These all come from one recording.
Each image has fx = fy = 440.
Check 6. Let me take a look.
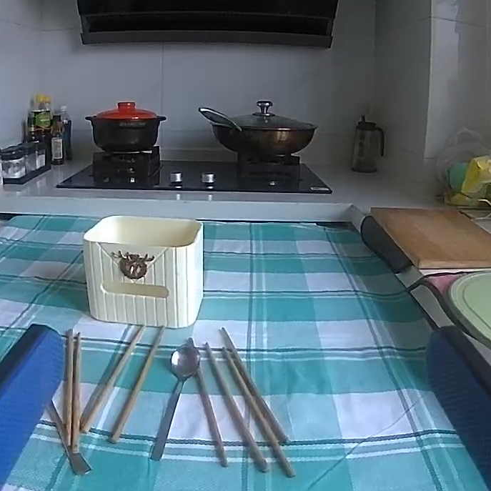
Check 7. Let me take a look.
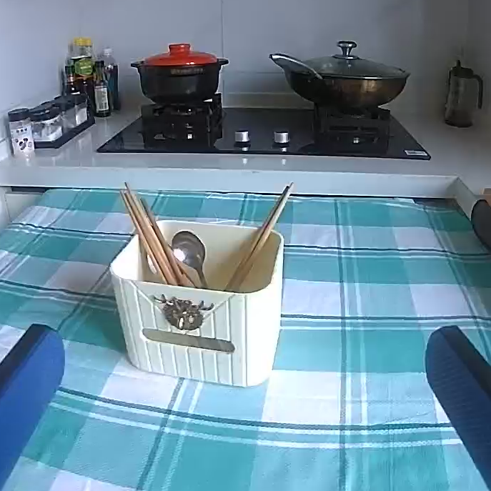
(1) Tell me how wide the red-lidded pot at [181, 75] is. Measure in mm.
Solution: around 207 mm
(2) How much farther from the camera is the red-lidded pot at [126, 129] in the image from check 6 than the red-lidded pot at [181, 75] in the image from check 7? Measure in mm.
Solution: 214 mm
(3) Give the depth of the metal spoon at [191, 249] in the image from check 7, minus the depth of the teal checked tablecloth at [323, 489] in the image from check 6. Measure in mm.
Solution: 166 mm
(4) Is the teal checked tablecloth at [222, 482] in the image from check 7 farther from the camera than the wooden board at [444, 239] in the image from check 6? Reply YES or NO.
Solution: NO
